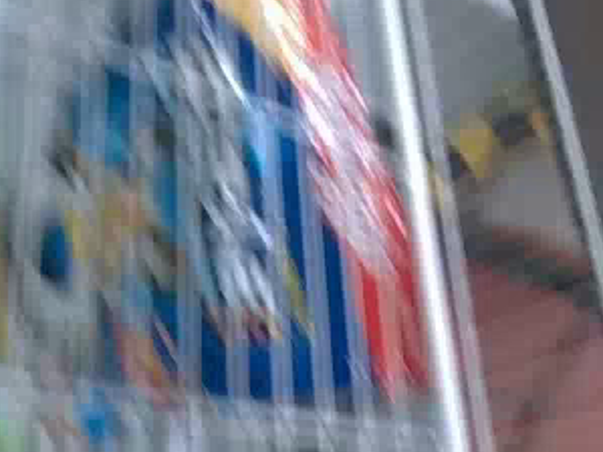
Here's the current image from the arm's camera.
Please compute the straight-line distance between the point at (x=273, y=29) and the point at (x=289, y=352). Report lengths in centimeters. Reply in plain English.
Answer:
Straight-line distance, the point at (x=273, y=29) to the point at (x=289, y=352): 19.0cm.
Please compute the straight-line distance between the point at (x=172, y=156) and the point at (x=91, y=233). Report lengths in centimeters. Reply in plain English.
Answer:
Straight-line distance, the point at (x=172, y=156) to the point at (x=91, y=233): 6.8cm.
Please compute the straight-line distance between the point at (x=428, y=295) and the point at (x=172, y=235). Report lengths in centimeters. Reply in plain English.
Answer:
Straight-line distance, the point at (x=428, y=295) to the point at (x=172, y=235): 14.2cm.
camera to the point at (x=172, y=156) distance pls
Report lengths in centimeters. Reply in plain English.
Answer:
The camera sees the point at (x=172, y=156) at a depth of 44.8cm.
